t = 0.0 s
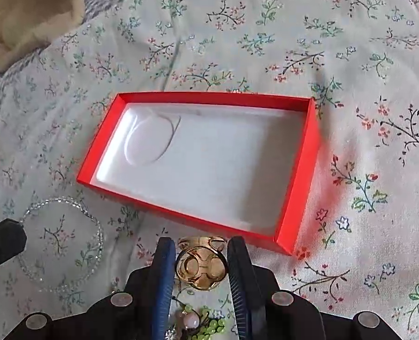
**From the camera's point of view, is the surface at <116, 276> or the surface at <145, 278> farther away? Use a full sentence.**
Ranking the surface at <145, 278> and the surface at <116, 276> by depth, the farther comes out as the surface at <116, 276>.

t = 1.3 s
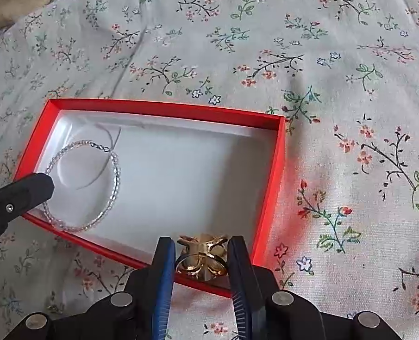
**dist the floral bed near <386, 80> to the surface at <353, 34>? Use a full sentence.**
The actual distance between the floral bed near <386, 80> and the surface at <353, 34> is close to 7.9 cm.

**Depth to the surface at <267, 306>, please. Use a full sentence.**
The picture puts the surface at <267, 306> at a depth of 7.5 cm.

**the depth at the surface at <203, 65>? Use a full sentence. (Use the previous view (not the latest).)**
From the look of it, the surface at <203, 65> is 31.6 cm from the camera.

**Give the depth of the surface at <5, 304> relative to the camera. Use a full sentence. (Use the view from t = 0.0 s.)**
The picture puts the surface at <5, 304> at a depth of 28.5 cm.

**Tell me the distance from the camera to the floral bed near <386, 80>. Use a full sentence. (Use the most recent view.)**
The camera sees the floral bed near <386, 80> at a depth of 18.5 cm.

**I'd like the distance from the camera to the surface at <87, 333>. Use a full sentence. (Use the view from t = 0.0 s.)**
The surface at <87, 333> lies at roughly 6.2 cm from the camera.

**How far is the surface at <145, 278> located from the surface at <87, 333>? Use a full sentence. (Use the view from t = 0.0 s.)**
From the surface at <145, 278> to the surface at <87, 333> it is 3.1 cm.

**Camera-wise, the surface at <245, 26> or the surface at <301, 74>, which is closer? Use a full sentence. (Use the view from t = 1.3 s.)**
Between the surface at <245, 26> and the surface at <301, 74>, the one that comes first in depth is the surface at <301, 74>.

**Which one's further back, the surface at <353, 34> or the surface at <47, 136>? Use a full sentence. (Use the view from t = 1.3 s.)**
In terms of distance to the camera, between the surface at <353, 34> and the surface at <47, 136> the larger belongs to the surface at <353, 34>.

